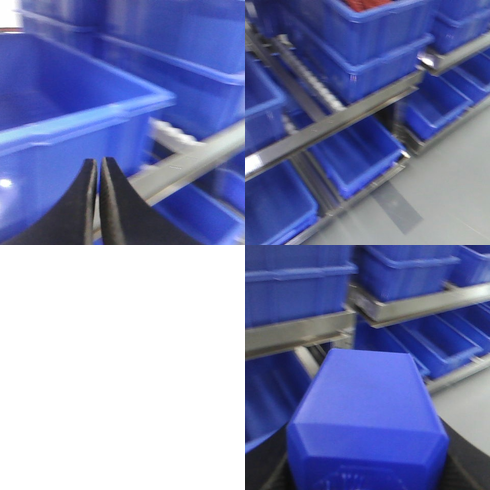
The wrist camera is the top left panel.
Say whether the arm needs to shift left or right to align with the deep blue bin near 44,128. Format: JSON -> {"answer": "left"}
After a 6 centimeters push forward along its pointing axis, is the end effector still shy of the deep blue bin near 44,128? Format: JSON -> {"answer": true}
